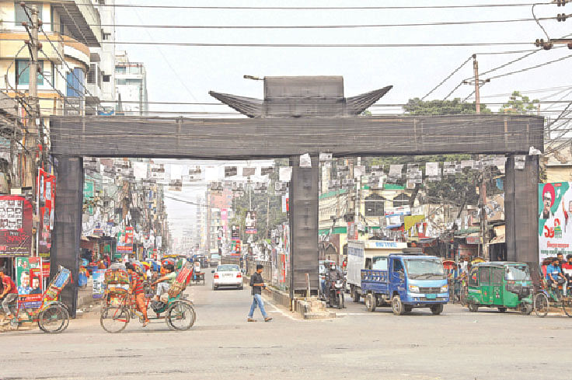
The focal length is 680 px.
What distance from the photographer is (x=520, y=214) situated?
25.9 m

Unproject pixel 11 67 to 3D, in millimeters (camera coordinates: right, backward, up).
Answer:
(-17909, -44156, 7954)

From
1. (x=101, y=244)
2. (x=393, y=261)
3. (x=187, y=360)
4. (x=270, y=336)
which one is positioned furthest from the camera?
(x=101, y=244)

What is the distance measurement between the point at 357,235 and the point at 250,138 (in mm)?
36751

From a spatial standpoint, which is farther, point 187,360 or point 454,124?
point 454,124

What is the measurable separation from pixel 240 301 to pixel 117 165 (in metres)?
9.95

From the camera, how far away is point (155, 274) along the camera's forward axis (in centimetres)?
3025

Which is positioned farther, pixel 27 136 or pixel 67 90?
pixel 67 90

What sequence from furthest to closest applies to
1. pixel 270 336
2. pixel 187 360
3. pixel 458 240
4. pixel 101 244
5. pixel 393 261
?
pixel 101 244 > pixel 458 240 > pixel 393 261 > pixel 270 336 > pixel 187 360

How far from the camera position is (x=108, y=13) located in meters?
77.8

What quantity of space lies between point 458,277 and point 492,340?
1717 cm

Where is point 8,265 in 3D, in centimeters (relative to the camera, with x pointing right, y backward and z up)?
(-1123, -2738, -305)

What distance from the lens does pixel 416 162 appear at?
201 feet

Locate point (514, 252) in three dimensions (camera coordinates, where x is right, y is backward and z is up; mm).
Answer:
(8796, -26031, -2389)

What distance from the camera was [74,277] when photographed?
2397 cm

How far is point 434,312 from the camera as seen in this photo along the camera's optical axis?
24.5 metres

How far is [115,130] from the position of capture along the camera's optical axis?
24.6 meters

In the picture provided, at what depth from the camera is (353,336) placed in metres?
16.2

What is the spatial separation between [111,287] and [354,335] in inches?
436

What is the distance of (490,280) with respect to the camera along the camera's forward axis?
24.8 m

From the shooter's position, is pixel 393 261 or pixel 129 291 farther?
pixel 393 261

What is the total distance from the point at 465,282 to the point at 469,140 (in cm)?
679

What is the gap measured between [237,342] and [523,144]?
1553 cm
